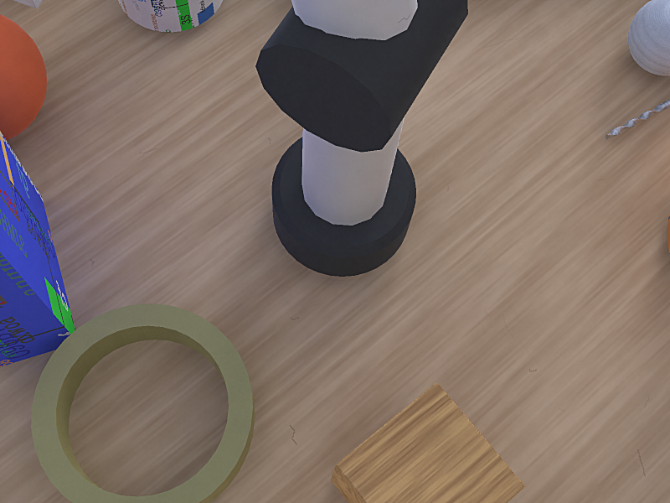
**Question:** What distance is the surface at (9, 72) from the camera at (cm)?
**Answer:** 41.6 cm.

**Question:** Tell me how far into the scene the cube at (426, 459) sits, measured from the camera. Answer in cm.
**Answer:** 36.1 cm.

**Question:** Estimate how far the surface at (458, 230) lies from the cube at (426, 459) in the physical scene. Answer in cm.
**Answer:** 13.9 cm.

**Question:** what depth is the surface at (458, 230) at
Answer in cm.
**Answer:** 45.7 cm.

